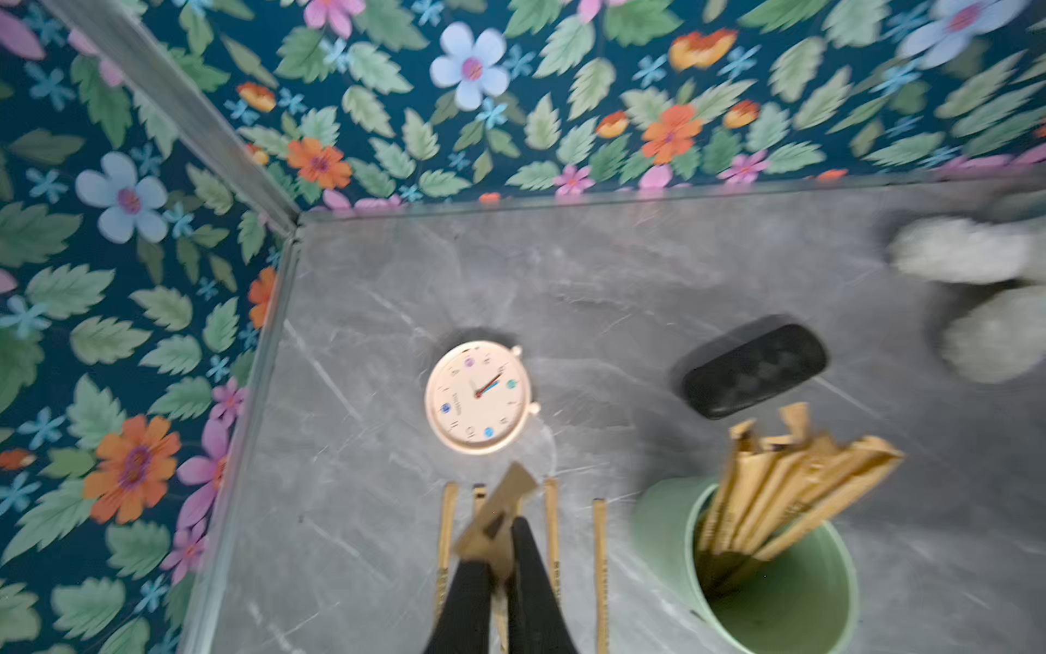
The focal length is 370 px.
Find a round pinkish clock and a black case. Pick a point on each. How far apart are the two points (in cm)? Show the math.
Round pinkish clock: at (480, 396), depth ≈ 43.3 cm
Black case: at (753, 371), depth ≈ 40.5 cm
Offset in the image plane ≈ 30.6 cm
Depth offset = 43.3 - 40.5 = 2.8 cm
Straight-line distance = sqrt(offset in the image plane^2 + depth offset^2) = sqrt(30.6^2 + 2.8^2) = 30.7 cm
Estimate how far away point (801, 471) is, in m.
0.219
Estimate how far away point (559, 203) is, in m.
0.565
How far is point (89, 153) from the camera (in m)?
0.371
